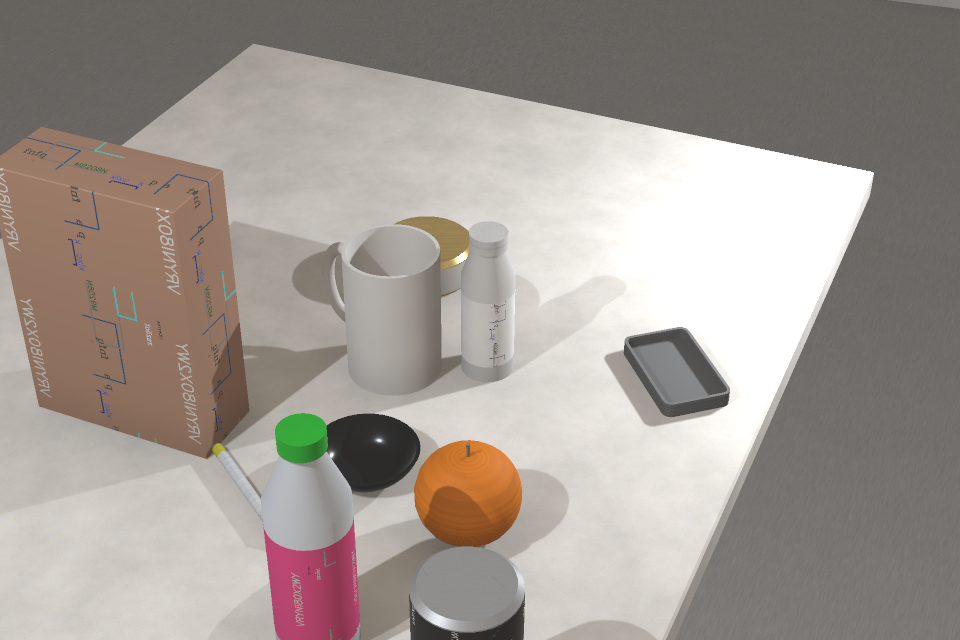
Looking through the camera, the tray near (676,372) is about 119.5 centimetres away.
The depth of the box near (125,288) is 104.4 centimetres.
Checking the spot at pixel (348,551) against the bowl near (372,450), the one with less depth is the spot at pixel (348,551).
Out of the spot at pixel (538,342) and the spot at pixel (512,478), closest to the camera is the spot at pixel (512,478).
